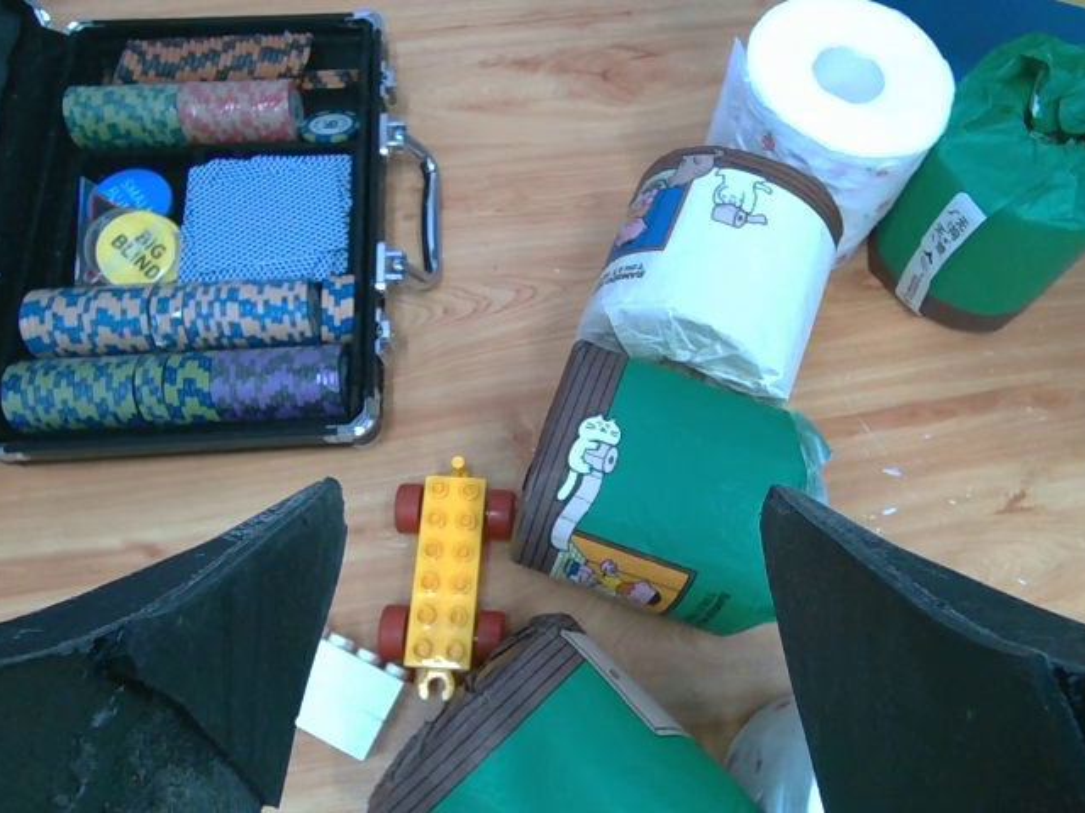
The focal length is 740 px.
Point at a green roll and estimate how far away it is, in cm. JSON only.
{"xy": [1041, 161], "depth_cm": 35.3}
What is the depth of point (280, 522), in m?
0.113
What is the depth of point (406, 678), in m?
0.351
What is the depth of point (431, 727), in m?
0.282
